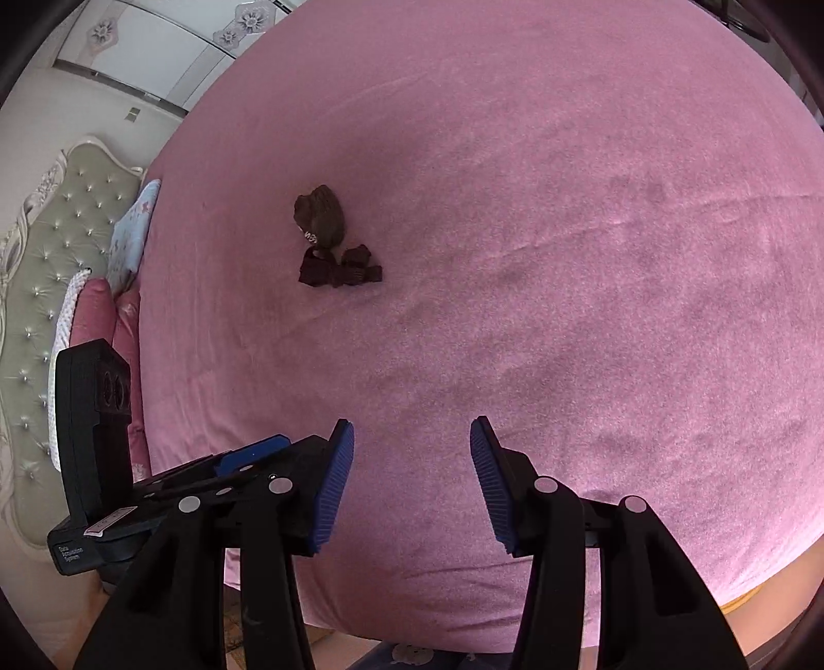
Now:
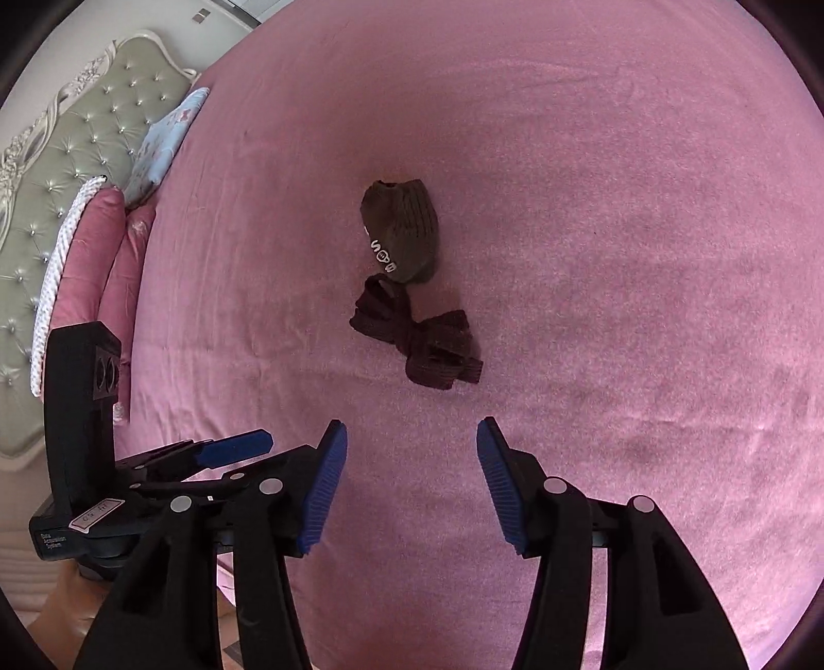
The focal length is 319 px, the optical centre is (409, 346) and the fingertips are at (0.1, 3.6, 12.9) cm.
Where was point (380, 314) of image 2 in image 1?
[315, 266]
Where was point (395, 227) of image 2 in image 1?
[315, 217]
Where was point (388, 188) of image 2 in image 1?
[307, 196]
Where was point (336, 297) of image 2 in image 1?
[290, 278]
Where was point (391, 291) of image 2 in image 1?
[321, 255]
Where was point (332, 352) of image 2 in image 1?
[295, 311]
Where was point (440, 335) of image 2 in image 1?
[349, 259]
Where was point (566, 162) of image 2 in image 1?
[410, 137]
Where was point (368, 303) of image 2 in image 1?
[306, 262]
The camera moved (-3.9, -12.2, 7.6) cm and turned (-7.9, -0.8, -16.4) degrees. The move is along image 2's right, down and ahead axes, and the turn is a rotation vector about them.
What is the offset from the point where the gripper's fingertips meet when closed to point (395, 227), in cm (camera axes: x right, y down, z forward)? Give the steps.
Match in image 1: (315, 217)
Lens distortion: too large to triangulate
Depth ≈ 22.4 cm
Right of the camera ≈ -1.1 cm
Down from the camera ≈ -8.8 cm
Offset = (right, down, depth) − fingertips = (-1.1, -8.8, 22.4) − (0.1, 3.6, 12.9) = (-1.2, -12.4, 9.5) cm
Between the fingers? no
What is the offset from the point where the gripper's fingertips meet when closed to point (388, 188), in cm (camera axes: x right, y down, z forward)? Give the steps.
Match in image 1: (307, 196)
Lens distortion: too large to triangulate
Depth ≈ 22.5 cm
Right of the camera ≈ -1.7 cm
Down from the camera ≈ -12.2 cm
Offset = (right, down, depth) − fingertips = (-1.7, -12.2, 22.5) − (0.1, 3.6, 12.9) = (-1.8, -15.8, 9.6) cm
Between the fingers? no
